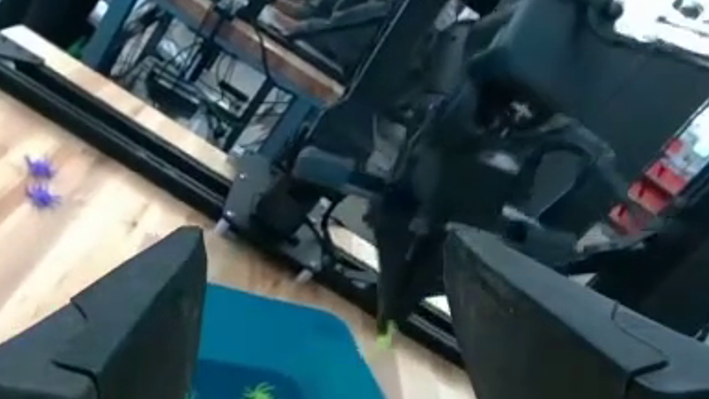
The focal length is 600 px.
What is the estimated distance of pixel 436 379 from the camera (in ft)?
2.26

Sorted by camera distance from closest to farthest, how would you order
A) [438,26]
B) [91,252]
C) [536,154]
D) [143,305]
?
[143,305], [536,154], [91,252], [438,26]

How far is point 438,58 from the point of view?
40.4cm

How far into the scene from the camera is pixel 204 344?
0.46 metres

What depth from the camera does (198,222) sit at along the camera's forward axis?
24.86 inches

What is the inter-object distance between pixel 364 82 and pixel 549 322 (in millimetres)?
560

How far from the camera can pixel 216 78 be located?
2972 millimetres

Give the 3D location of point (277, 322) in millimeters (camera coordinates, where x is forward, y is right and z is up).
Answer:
(487, -63, -98)

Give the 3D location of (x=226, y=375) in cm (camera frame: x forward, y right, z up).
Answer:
(47.0, -10.2, -13.8)

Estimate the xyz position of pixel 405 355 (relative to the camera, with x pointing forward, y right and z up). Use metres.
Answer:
(0.688, 0.053, -0.171)

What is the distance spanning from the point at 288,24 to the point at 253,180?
117.0 centimetres

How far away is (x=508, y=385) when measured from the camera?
89 mm

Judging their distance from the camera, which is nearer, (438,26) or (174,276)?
(174,276)

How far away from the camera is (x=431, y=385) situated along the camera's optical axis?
0.68 metres

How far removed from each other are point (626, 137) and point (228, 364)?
3.43 m

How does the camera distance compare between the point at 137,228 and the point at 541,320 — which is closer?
the point at 541,320

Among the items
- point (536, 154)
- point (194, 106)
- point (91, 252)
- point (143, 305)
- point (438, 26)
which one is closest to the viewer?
point (143, 305)

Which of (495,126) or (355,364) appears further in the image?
(355,364)

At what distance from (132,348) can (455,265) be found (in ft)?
0.19

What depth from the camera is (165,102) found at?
8.801ft

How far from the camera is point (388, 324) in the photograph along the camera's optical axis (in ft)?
1.34

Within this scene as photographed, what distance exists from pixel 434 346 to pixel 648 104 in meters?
3.22

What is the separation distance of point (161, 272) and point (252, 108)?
284.5cm
